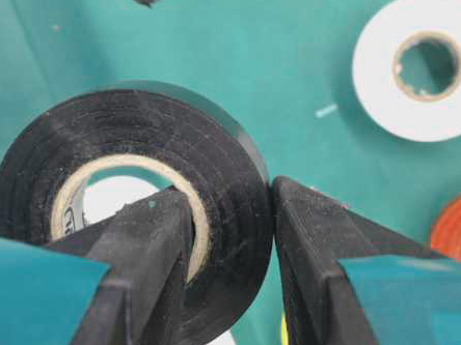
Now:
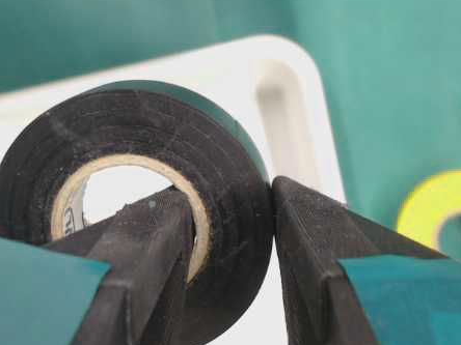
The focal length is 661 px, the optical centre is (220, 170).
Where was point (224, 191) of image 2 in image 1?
moved
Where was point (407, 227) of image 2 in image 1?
hidden
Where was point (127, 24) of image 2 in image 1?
hidden
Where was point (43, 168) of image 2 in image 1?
moved
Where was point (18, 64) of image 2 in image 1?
out of view
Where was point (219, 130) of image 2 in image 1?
moved
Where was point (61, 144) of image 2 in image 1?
moved
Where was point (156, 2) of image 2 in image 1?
hidden
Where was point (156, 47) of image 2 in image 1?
hidden
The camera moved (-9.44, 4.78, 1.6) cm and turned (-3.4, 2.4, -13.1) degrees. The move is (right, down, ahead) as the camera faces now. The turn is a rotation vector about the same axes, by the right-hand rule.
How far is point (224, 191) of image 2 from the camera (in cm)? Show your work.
Match in image 1: it moved, so can't triangulate
Estimated depth ≈ 15.2 cm
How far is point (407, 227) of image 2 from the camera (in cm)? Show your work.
Match in image 1: hidden, so can't triangulate
Estimated depth ≈ 37.0 cm
